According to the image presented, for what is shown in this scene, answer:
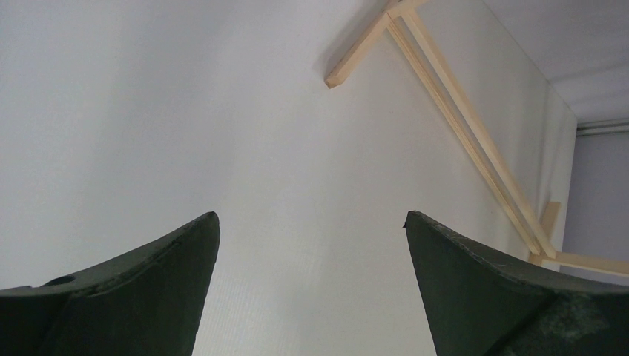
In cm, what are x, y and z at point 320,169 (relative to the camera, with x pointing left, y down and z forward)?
(-0.4, -1.1, 35.9)

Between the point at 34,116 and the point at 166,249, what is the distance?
206mm

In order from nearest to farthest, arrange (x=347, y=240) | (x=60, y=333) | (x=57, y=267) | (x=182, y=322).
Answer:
(x=60, y=333), (x=182, y=322), (x=57, y=267), (x=347, y=240)

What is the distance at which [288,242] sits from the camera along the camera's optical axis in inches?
13.29

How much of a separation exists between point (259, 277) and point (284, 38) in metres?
0.247

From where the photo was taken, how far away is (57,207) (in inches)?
8.96

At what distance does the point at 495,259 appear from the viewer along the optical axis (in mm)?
87

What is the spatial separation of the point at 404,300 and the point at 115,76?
424 millimetres

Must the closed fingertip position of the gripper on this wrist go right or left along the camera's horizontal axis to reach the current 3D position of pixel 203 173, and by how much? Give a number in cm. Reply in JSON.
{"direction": "left", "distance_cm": 10.0}

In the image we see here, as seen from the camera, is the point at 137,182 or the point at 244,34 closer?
the point at 137,182

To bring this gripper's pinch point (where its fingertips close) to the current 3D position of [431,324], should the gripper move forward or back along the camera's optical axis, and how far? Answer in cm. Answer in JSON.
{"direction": "back", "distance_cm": 3.2}

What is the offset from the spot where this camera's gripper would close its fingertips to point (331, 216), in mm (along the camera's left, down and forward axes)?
(-20, 26, 220)

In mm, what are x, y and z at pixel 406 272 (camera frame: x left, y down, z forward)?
(-127, 131, 446)

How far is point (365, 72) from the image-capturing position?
0.398m

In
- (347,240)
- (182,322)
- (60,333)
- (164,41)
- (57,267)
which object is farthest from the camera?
(347,240)

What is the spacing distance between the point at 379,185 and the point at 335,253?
0.106 metres

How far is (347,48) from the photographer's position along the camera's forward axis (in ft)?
1.250

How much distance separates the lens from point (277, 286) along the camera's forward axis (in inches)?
13.00

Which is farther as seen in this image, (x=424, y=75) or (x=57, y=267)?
(x=424, y=75)

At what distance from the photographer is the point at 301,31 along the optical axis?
0.345 m

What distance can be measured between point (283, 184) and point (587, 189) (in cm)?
86.0

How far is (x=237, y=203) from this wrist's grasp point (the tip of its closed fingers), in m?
0.172

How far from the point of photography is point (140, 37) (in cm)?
25.8

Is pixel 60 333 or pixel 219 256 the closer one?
pixel 60 333

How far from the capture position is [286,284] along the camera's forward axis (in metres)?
0.336

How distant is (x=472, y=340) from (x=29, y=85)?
0.297 metres

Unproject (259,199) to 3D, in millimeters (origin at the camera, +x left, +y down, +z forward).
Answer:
(57, 21, 318)
